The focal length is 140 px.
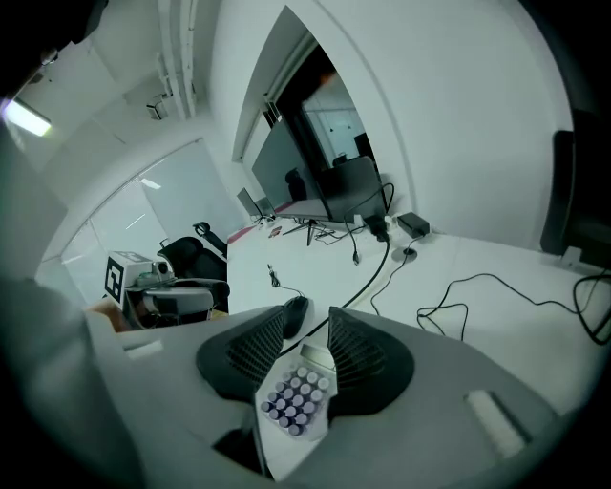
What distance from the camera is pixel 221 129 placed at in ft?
5.190

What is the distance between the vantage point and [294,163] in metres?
0.442

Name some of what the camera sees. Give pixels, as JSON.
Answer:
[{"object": "calculator", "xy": [295, 393]}]

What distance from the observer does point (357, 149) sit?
69.8 cm

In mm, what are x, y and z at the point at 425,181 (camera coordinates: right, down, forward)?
(367, -176, 343)

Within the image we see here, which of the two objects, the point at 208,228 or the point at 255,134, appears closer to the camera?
the point at 255,134

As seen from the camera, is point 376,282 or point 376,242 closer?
point 376,282

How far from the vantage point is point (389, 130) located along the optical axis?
12.93 inches

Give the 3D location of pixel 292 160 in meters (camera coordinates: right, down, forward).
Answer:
(-0.038, -0.262, 0.442)

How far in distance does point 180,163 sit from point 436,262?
2.805m

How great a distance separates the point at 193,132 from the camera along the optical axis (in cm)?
157.1

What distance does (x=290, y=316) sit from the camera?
0.287 metres

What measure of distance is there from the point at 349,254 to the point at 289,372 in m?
0.349

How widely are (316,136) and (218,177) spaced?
1.814 meters

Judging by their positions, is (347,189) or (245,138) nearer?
(347,189)

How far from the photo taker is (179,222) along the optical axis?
176.1 cm

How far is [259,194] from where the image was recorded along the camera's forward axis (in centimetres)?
212.0

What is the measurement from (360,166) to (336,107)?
54.6 centimetres
